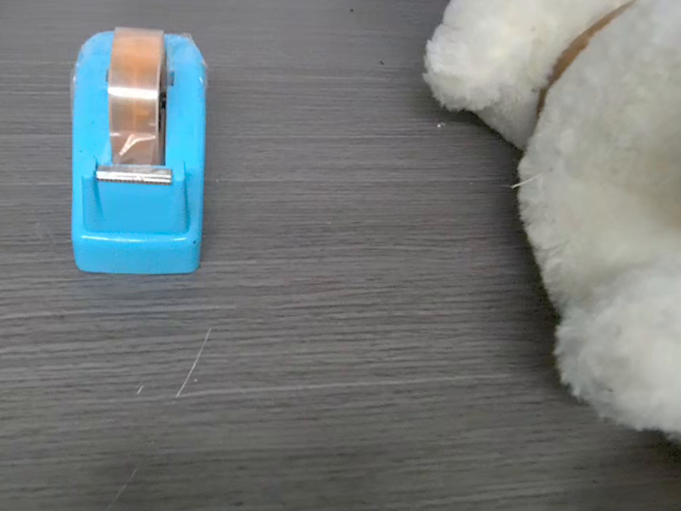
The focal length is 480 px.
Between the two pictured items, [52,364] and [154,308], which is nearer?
[52,364]

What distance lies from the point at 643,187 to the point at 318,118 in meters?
0.141

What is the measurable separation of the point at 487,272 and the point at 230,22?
218 millimetres

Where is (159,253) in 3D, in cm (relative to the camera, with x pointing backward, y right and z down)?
(-17.0, -6.9, -0.1)

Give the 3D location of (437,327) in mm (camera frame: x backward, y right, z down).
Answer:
(-201, 34, 27)

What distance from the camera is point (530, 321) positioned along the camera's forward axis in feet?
0.710

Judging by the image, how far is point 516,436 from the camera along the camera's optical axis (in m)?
0.182

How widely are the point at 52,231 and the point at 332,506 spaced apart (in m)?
0.142

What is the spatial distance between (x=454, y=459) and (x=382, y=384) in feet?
0.101

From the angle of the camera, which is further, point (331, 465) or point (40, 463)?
point (331, 465)

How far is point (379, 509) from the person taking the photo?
152 millimetres

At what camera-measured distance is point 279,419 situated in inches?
6.24

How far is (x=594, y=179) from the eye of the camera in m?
0.205

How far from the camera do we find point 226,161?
226mm

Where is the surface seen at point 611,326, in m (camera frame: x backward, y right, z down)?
(-0.160, 0.073, 0.019)

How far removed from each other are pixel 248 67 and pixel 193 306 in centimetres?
16.1

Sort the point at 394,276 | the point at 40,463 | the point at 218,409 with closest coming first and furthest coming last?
1. the point at 40,463
2. the point at 218,409
3. the point at 394,276

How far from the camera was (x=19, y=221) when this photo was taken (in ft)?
0.565

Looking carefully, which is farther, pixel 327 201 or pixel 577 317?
pixel 327 201

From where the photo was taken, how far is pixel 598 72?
21.1 cm

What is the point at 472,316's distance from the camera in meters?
0.209

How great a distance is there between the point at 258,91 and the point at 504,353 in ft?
0.568

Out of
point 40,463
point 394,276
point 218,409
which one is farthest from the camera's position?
point 394,276
